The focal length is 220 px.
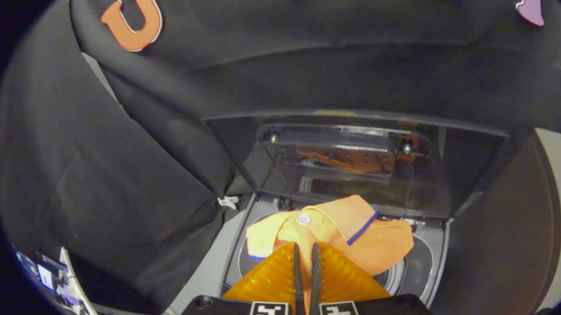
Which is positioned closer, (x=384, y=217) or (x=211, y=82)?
(x=384, y=217)

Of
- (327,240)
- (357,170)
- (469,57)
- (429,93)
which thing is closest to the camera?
(327,240)

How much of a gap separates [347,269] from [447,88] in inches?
22.19

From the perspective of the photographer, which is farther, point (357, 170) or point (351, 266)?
point (357, 170)

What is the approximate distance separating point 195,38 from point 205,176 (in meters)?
0.813

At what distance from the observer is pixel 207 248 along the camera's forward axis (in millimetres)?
1257

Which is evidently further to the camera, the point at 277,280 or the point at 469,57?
the point at 469,57

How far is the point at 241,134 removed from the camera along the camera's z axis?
0.278 metres

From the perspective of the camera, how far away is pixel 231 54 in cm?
49.9

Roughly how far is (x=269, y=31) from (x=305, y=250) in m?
0.498

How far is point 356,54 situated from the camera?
41.5cm

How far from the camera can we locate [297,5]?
338 mm

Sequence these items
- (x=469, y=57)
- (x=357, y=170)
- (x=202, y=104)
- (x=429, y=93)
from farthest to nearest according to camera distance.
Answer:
(x=202, y=104) → (x=429, y=93) → (x=469, y=57) → (x=357, y=170)

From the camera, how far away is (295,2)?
33.1 centimetres

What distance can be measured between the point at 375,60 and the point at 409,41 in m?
0.104

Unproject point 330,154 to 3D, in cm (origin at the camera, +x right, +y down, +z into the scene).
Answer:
(5.6, -0.4, 23.6)

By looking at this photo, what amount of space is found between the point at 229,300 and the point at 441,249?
335mm

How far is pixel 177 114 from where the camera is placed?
794mm

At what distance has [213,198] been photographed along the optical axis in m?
1.200

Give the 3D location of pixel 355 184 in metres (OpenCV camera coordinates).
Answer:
(0.100, 0.043, 0.277)

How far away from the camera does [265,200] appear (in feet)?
1.347

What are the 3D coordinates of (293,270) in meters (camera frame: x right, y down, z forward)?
(0.005, 0.072, 0.104)

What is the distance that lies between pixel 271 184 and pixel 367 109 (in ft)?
1.252
